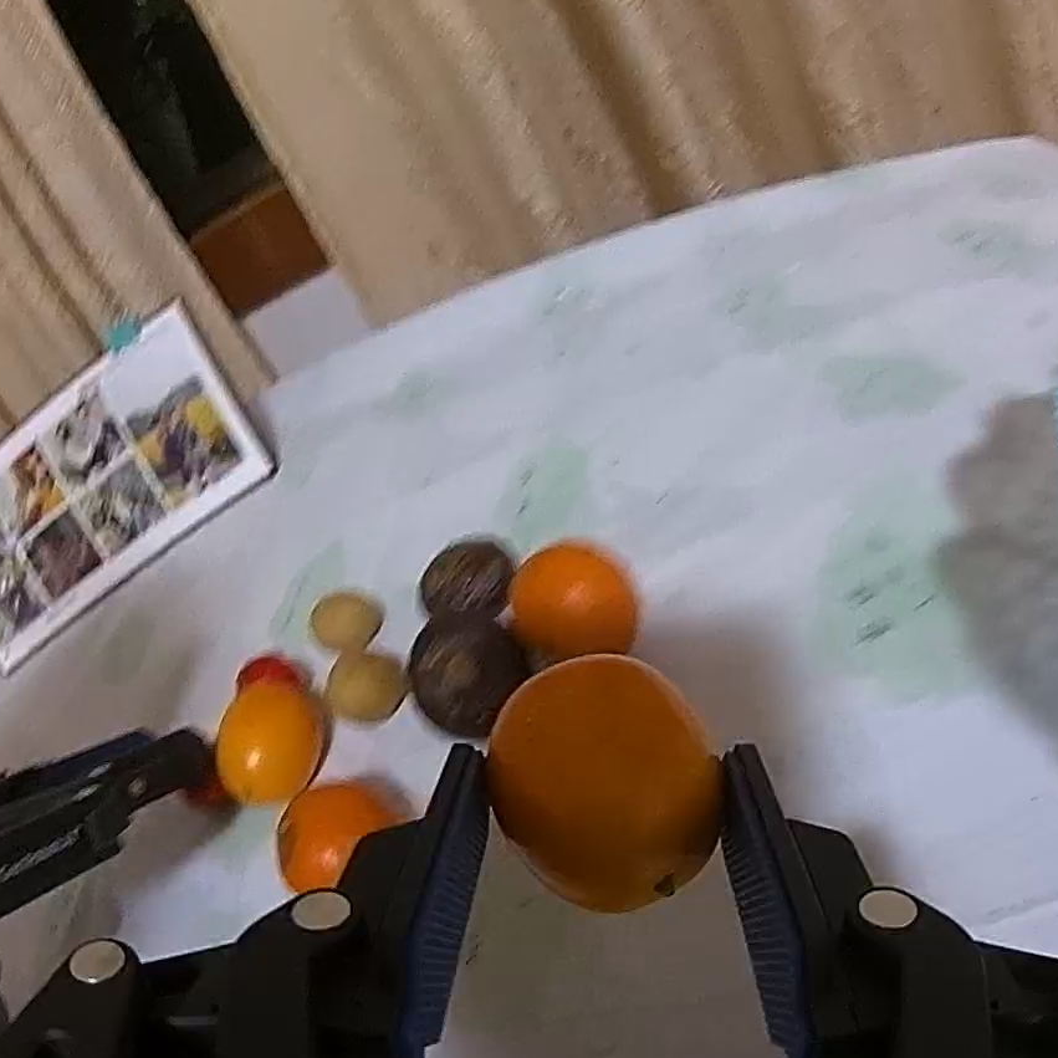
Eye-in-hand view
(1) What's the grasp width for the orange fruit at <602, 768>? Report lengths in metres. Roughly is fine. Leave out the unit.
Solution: 0.03
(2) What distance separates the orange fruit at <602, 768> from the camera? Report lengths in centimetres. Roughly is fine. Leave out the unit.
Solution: 11
